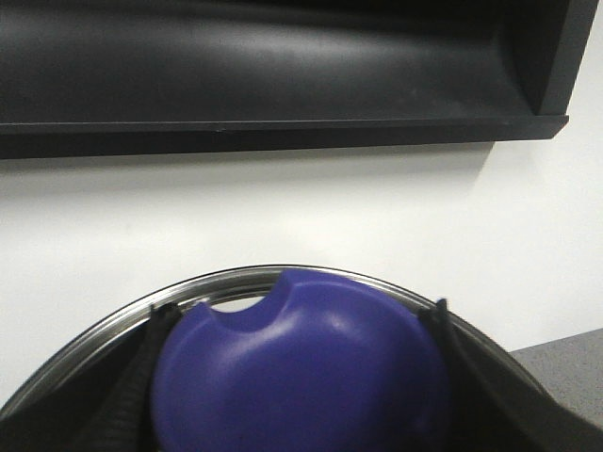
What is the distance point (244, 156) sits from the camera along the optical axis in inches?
15.49

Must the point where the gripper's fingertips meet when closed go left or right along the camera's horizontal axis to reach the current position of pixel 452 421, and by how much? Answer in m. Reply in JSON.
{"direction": "right", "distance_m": 0.032}

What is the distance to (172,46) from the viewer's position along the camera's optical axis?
0.304 meters

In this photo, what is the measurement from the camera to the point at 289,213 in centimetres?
42.7

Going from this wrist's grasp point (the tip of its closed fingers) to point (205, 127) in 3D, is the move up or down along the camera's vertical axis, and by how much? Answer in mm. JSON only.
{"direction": "up", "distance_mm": 85}

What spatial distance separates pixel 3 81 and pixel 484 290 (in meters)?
0.518

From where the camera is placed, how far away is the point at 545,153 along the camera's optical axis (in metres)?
0.523

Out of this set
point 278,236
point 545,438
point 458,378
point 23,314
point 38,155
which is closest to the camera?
point 545,438

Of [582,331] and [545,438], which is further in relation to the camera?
[582,331]

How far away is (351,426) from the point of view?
0.100m

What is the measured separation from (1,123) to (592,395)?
647 mm

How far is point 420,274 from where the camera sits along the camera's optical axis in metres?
0.514

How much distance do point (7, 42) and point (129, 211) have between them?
0.145 metres

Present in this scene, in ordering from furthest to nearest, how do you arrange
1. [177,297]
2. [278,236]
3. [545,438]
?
[278,236] → [177,297] → [545,438]

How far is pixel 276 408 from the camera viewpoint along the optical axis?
0.332ft

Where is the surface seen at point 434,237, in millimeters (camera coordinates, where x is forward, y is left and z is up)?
(504, -144, -33)

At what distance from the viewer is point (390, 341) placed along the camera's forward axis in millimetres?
108

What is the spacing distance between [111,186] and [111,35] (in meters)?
0.118

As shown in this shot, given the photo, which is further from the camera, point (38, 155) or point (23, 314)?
point (23, 314)

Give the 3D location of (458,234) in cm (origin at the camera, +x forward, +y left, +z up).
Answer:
(51.5, -17.3, -2.9)

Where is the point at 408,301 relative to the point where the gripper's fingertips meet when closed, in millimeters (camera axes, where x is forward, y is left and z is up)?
(66, -42, -4)

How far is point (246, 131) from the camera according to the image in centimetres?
31.5

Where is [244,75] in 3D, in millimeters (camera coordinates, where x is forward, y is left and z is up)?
(323, 40, 91)

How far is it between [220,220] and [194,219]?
0.023 metres

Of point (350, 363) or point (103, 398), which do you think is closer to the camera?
point (103, 398)

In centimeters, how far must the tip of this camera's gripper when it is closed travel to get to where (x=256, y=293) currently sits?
6.1

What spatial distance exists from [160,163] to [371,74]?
18.0cm
